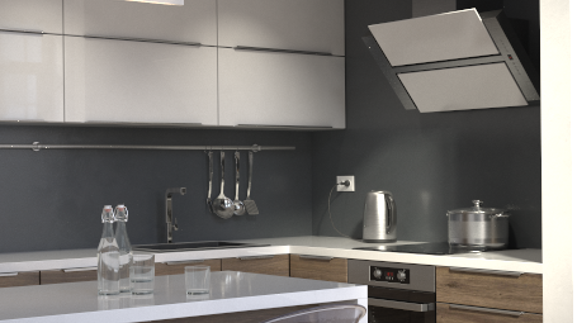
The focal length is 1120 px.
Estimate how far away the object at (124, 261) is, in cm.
336.2
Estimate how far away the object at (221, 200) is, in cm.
603.7
